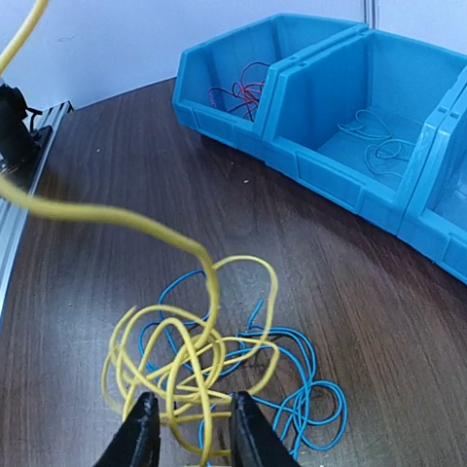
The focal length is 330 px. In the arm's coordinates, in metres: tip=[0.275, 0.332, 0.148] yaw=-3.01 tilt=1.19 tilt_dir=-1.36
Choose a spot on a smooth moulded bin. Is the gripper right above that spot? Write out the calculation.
Smooth moulded bin: at (464, 247)
Where the gripper would land: (237, 449)
Offset right in the image: about 0.184 m
Offset up in the image: about 0.091 m
Image right, in the arm's axes = (cos(yaw), sin(yaw)) = (cos(-3.01), sin(-3.01)) = (-0.991, -0.131)
Image up, in the arm's axes = (-sin(yaw), cos(yaw)) = (0.131, -0.991)
Move = offset right * image right + offset up * image up = 0.184 * (-0.991, -0.131) + 0.091 * (0.131, -0.991) = (-0.170, -0.114) m
Goal = tip + move = (0.275, 0.332) + (-0.170, -0.114) = (0.105, 0.218) m
Distance to move = sqrt((-0.170)^2 + (-0.114)^2) = 0.205 m
Lined up (within 0.02 m)? 0.205 >= 0.02, so no
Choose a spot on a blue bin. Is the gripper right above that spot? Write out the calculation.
Blue bin: at (382, 89)
Where the gripper would land: (237, 449)
Offset right in the image: about 0.248 m
Offset up in the image: about 0.361 m
Image right, in the arm's axes = (cos(yaw), sin(yaw)) = (cos(-3.01), sin(-3.01)) = (-0.991, -0.131)
Image up, in the arm's axes = (-sin(yaw), cos(yaw)) = (0.131, -0.991)
Move = offset right * image right + offset up * image up = 0.248 * (-0.991, -0.131) + 0.361 * (0.131, -0.991) = (-0.198, -0.390) m
Goal = tip + move = (0.275, 0.332) + (-0.198, -0.390) = (0.077, -0.058) m
Distance to move = sqrt((-0.198)^2 + (-0.390)^2) = 0.437 m
Lined up (within 0.02 m)? 0.437 >= 0.02, so no
